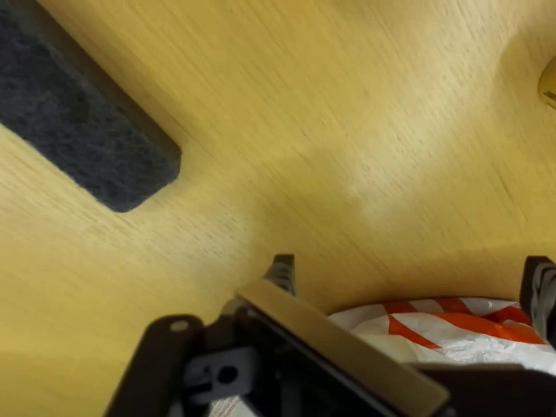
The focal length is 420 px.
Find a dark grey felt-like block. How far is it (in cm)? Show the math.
Position in the image: (30, 77)
Endpoints: (19, 135), (93, 61)
Apparent size = sqrt((93 - 19)^2 + (135 - 61)^2) = 105 px
True size ≈ 5.3 cm
Depth = focal length * true size / apparent size = 420 * 5.3 / 105 = 21.2 cm
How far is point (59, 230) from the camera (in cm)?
28.3
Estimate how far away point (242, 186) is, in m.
0.289
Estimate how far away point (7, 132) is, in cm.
24.4
